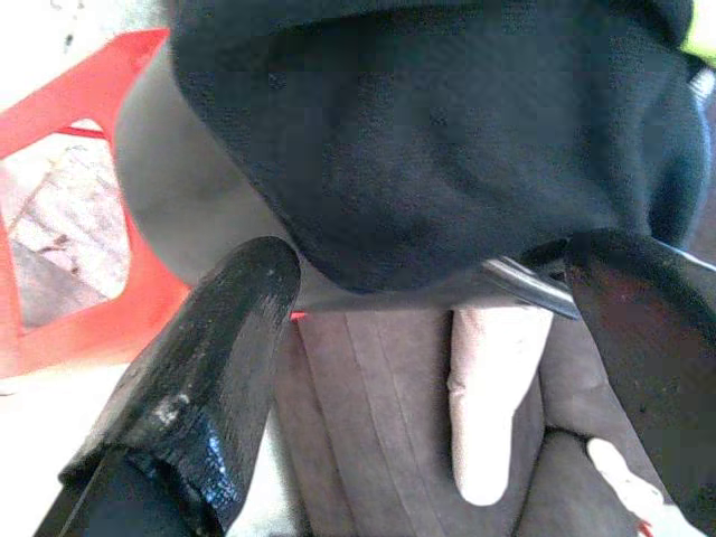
The distance from the spot at pixel x=310, y=83 to the thin dark curved bar at pixel x=523, y=284 is 0.07 meters.
The spot at pixel x=274, y=506 and the spot at pixel x=210, y=313 sit about 1.04 meters from each other.
In camera coordinates, the thin dark curved bar at pixel x=523, y=284 has a depth of 0.11 meters.
The vector from the spot at pixel x=279, y=273 to the spot at pixel x=604, y=496 has a length of 1.11 meters.
Between the spot at pixel x=270, y=83 and the spot at pixel x=604, y=496, the greater distance from the camera belongs to the spot at pixel x=604, y=496.
Of the two, the spot at pixel x=310, y=83 and the spot at pixel x=274, y=506, the farther is the spot at pixel x=274, y=506.
In camera coordinates, the spot at pixel x=210, y=313 has a depth of 0.07 meters.
